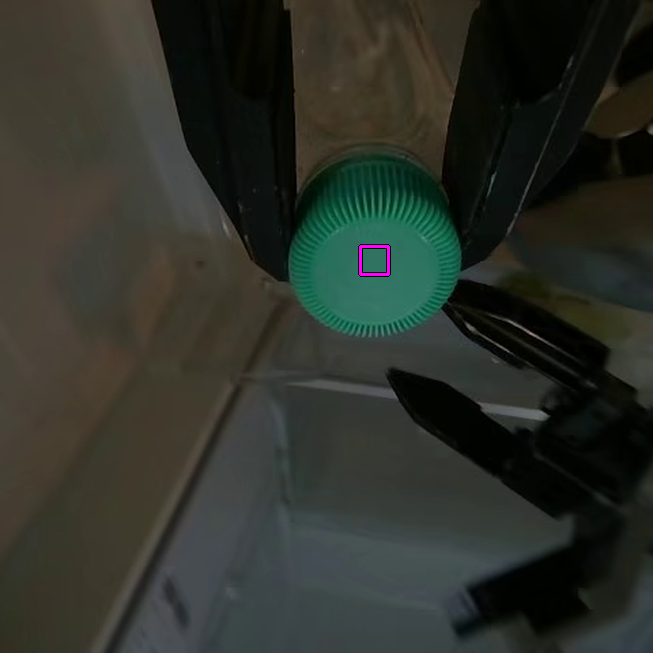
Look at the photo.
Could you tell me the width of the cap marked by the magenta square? about 27 millimeters
